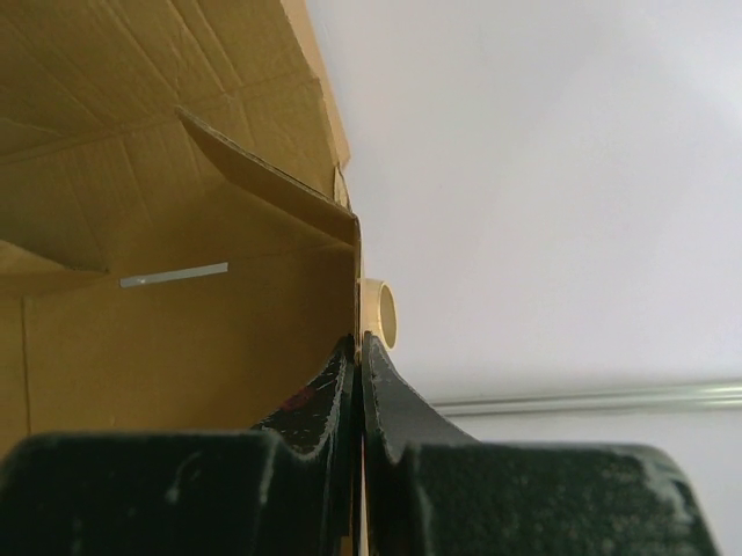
How far in front of the tool tip does the paper box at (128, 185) sit along the gripper's pointing direction, ignoring sideways offset, in mm? Use a full sentence.
Only counting the approach direction, the paper box is forward of the fingertip plane by 74 mm.
Looking at the image, how far left or right of the fingertips is the paper box, in mm? Use a full sentence.
Lining my fingers up with the paper box takes a sideways move of 99 mm left.
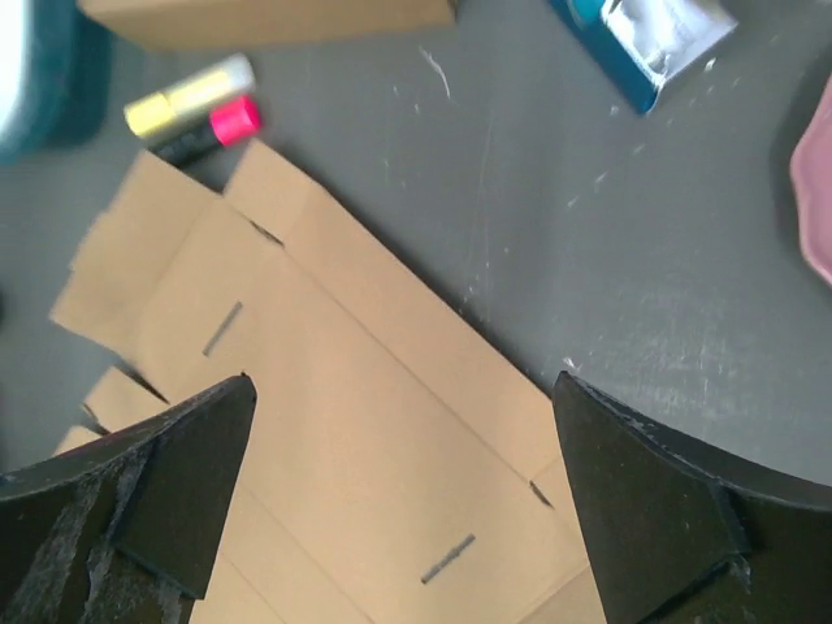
How far in front of the tool tip does the yellow highlighter sit along the gripper's pointing direction, ignoring sideways offset, in mm? Use a full sentence.
Only counting the approach direction, the yellow highlighter is forward of the fingertip plane by 303 mm.
Looking at the image, how far left or right of the fingertips is the smaller cardboard box at (157, 25), in mm? Use a full sentence.
Lining my fingers up with the smaller cardboard box at (157, 25) takes a sideways move of 182 mm left.
